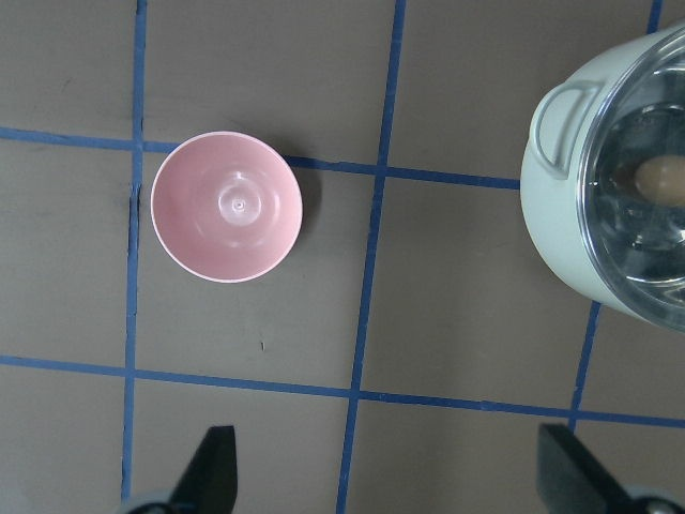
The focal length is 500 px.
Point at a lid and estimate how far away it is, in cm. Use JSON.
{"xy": [632, 195], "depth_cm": 44.5}
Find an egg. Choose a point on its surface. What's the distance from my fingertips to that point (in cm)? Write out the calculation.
Where the fingertips would meet: pixel (383, 436), depth ≈ 16.0 cm
Egg: pixel (659, 176), depth ≈ 42.6 cm
Ahead = object depth - fingertip depth = 42.6 - 16.0 = 26.6 cm
Right of the fingertips ≈ 25.8 cm
Down from the fingertips ≈ -12.8 cm
Total distance = √(ahead² + right² + down²) = √(26.6² + 25.8² + (-12.8)²) = 39.2 cm
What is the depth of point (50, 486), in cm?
55.0
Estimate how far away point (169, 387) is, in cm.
52.9
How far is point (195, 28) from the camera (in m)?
0.463
